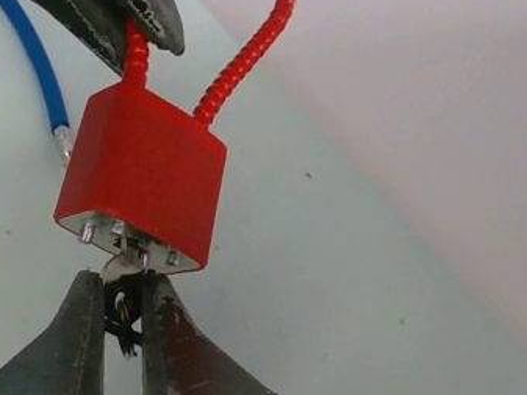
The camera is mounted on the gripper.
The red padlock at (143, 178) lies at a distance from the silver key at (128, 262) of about 18 millimetres.
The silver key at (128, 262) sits 138 millimetres from the camera.
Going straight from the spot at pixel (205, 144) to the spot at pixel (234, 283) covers 319 millimetres.
